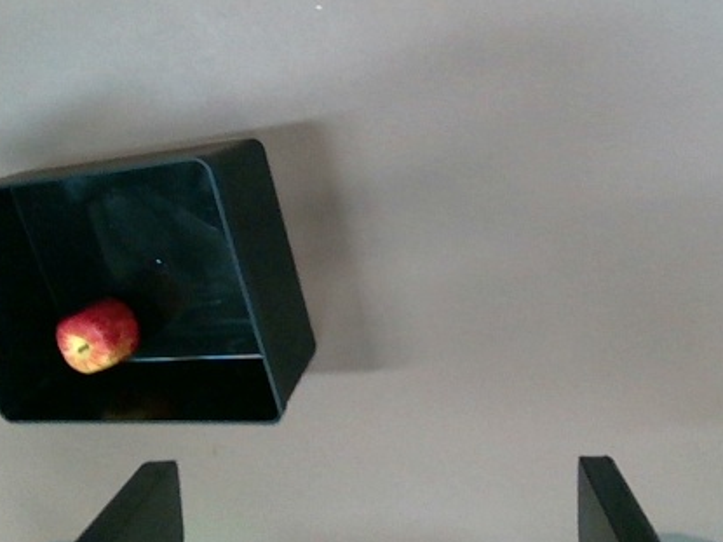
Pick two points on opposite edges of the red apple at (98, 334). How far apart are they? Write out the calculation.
Real size: about 6.4 cm
Opposite edges: (85, 308), (113, 365)
Apparent size = sqrt((113 - 85)^2 + (365 - 308)^2) = 64 px
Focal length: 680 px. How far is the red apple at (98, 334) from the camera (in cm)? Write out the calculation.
Distance from the camera = focal length * real size / apparent size = 680 * 6.4 / 64 = 68.0 cm
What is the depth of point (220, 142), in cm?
61.7
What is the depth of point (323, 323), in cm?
66.8
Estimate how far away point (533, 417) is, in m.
0.638
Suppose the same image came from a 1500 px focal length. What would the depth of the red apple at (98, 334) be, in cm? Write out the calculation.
Distance from the camera = focal length * real size / apparent size = 1500 * 6.4 / 64 = 150.0 cm
